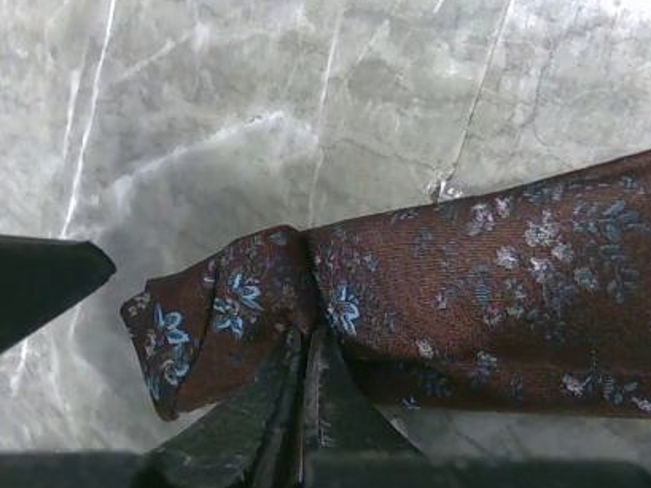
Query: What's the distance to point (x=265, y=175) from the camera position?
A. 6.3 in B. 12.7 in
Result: A
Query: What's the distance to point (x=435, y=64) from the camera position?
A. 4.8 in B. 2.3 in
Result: A
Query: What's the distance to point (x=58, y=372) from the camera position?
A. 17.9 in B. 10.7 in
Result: B
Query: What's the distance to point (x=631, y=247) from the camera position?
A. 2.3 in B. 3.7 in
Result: B
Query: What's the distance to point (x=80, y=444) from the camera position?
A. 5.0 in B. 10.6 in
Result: B
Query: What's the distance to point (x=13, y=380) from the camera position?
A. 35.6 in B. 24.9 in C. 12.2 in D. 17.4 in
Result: C
